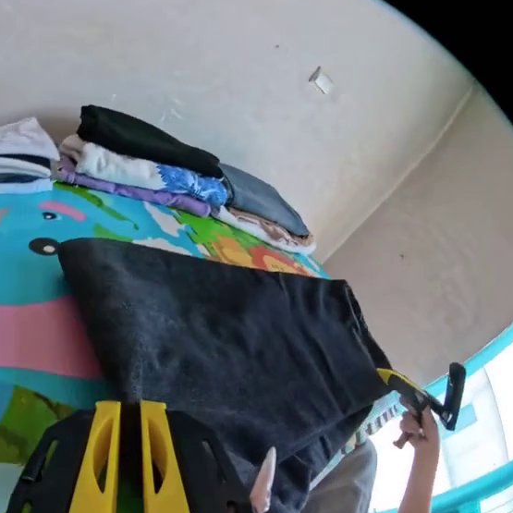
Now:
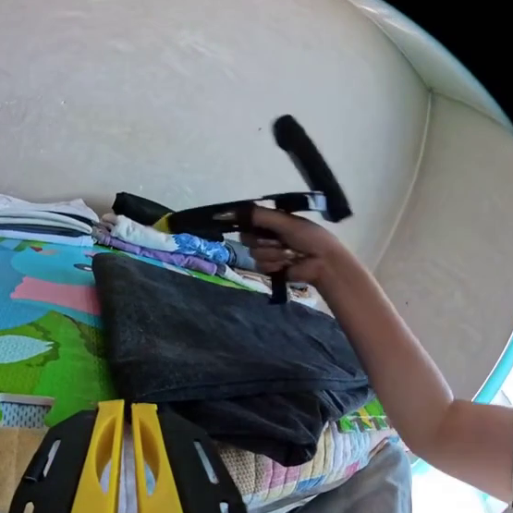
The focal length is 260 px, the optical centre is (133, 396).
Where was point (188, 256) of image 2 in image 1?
[176, 195]
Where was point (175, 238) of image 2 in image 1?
[161, 174]
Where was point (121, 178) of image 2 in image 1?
[88, 85]
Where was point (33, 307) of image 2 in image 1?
out of view
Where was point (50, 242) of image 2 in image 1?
out of view
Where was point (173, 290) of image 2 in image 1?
[171, 306]
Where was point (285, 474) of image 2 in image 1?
out of view
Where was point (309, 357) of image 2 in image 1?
[314, 390]
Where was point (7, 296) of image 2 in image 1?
out of view
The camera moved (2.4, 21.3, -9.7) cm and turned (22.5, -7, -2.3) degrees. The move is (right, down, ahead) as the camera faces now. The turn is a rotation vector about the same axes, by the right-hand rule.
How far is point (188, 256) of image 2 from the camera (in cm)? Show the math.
In image 1: (176, 195)
Lens distortion: too large to triangulate
Depth ~ 84.0 cm
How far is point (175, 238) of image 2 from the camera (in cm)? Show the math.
In image 1: (161, 174)
Lens distortion: too large to triangulate
Depth ~ 78.1 cm
